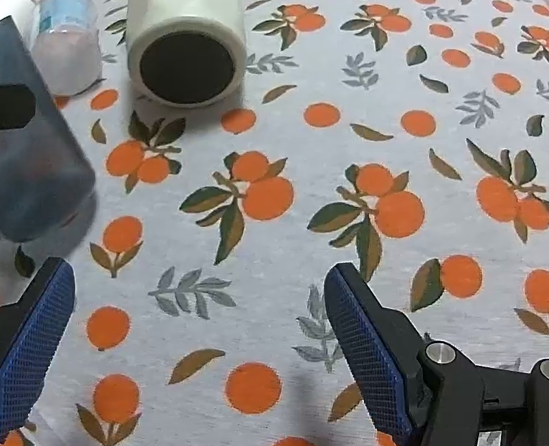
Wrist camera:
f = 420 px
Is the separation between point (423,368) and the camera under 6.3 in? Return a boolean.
True
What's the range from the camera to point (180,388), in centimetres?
15.6
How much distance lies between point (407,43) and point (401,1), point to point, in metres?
0.064
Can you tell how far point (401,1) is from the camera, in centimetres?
29.8
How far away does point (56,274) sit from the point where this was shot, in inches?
3.9
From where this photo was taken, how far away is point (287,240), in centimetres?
19.1
